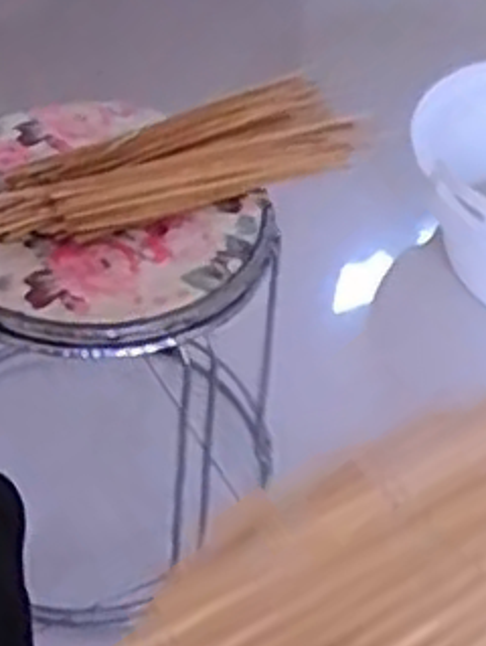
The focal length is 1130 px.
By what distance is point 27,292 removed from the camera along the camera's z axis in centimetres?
83.7

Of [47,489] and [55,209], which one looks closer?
[55,209]

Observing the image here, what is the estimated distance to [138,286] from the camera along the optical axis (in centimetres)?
84.6

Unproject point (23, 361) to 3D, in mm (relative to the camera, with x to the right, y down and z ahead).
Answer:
(-250, 43, 1290)

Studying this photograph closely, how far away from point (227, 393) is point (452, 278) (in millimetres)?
437

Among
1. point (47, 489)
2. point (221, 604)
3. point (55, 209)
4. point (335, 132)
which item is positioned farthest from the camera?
point (47, 489)

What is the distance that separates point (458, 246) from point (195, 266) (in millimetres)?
552

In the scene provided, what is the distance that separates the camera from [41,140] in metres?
1.00

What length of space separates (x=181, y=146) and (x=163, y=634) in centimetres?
58.8

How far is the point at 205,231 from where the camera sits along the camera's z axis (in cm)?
90.5

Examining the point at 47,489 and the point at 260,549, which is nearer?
the point at 260,549

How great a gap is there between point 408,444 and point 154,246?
0.39 metres

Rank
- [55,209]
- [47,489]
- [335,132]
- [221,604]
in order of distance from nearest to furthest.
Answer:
[221,604], [55,209], [335,132], [47,489]

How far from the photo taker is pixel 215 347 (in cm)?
101.0

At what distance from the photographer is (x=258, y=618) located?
445 millimetres

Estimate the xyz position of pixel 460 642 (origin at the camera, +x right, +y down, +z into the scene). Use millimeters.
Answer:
(80, 117, 447)

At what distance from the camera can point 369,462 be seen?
0.54 metres

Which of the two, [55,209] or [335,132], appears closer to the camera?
[55,209]

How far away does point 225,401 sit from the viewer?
3.404 feet

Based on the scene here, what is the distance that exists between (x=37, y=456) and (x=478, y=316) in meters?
0.56

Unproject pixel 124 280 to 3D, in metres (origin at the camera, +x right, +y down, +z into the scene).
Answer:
(-0.090, -0.032, 0.854)

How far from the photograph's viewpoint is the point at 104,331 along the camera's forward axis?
32.67 inches

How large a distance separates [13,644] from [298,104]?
627 millimetres
